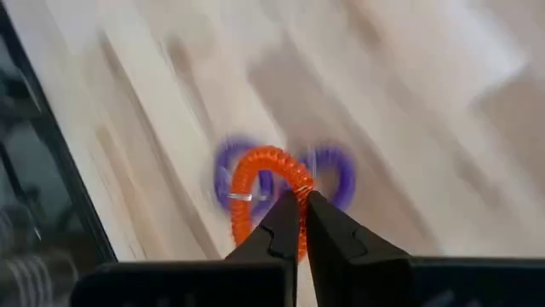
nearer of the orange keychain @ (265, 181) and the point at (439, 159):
The point at (439, 159)
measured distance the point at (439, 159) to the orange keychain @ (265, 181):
11 cm
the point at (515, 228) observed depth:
15 cm
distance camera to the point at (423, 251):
16 cm
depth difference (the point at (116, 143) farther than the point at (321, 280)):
16 cm
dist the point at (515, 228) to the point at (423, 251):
5 cm
